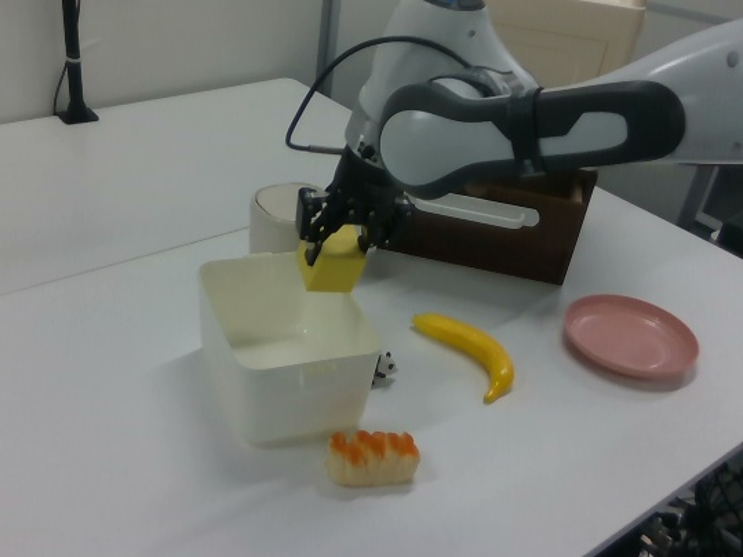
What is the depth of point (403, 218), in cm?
97.6
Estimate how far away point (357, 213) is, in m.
0.953
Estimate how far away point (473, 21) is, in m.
0.762
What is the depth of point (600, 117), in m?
0.626
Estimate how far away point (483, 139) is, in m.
0.681
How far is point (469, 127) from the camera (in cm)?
68.5
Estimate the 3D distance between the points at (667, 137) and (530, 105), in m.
0.104
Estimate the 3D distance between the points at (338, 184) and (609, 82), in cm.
35.2
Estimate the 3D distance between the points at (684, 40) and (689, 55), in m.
0.030
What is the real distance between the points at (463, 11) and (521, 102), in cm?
14.7
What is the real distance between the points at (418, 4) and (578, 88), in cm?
19.6
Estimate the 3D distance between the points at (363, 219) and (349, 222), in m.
0.016
